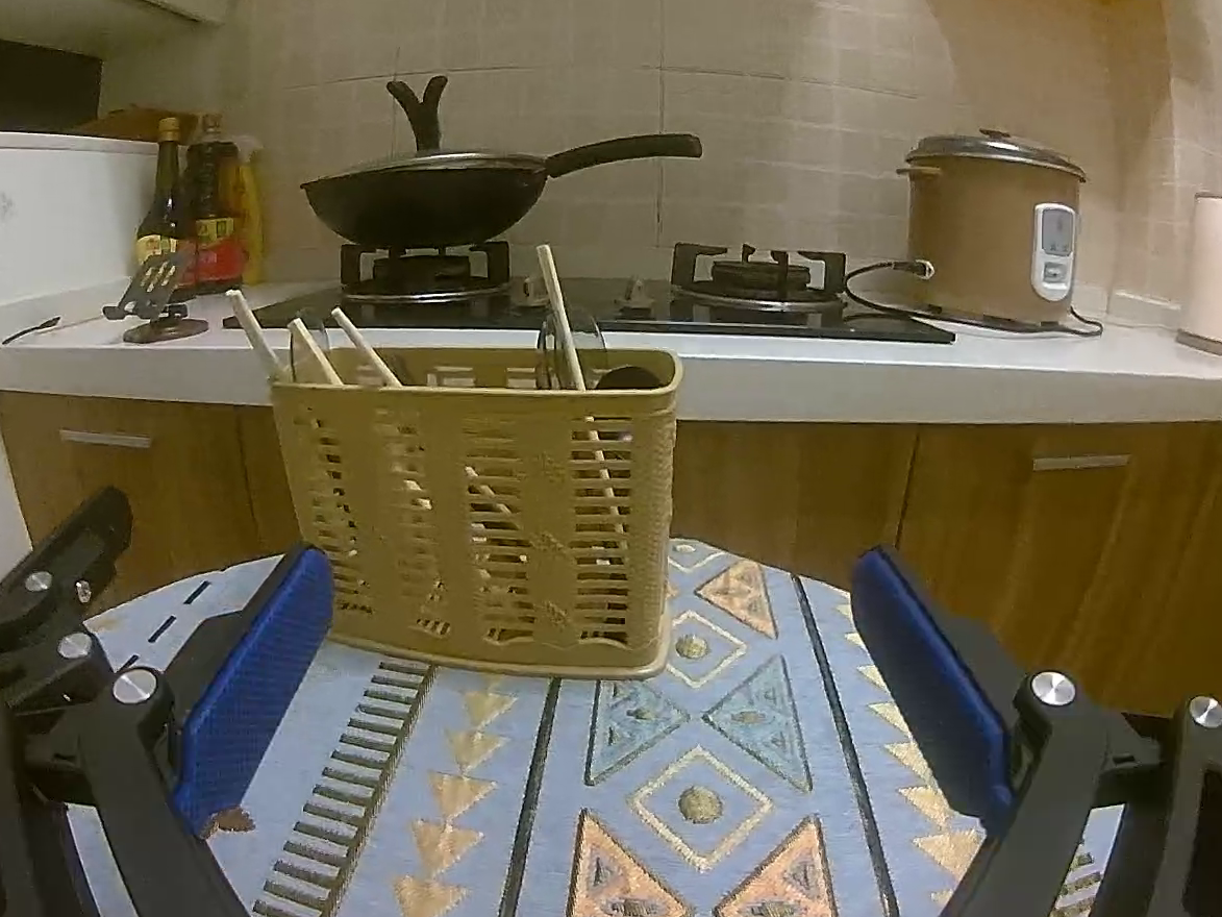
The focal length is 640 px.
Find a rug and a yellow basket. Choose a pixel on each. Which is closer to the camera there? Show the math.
Rug: pixel (713, 856), depth ≈ 18.2 cm
Yellow basket: pixel (493, 521), depth ≈ 26.6 cm
Compare the depths: 18.2 < 26.6
Closer: rug
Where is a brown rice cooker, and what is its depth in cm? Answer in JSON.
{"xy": [996, 201], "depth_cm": 67.0}
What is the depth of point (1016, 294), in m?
0.683
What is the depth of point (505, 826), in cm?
19.7
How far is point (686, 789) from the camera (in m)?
0.215
